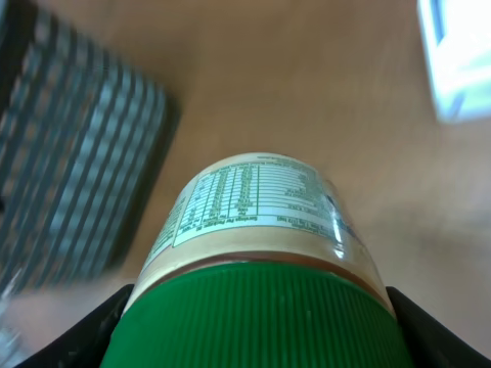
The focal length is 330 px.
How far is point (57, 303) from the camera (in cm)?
66.0
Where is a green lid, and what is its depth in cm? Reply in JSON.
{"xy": [254, 313], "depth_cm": 5.6}
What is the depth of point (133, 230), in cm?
56.9
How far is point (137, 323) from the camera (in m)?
0.063
